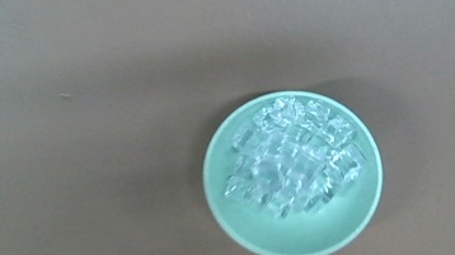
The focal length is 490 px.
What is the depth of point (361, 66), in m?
0.399
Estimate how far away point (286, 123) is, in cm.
38.0
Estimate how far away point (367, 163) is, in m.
0.373
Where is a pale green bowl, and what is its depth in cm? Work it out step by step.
Location: (224, 207)
Edge pixels: (202, 176), (383, 176)
Size in pixels = 383 - 202 = 181 px
Physical size ≈ 13.6 cm
Distance = focal length × physical size / size in pixels = 490 × 13.6 / 181 = 36.8 cm
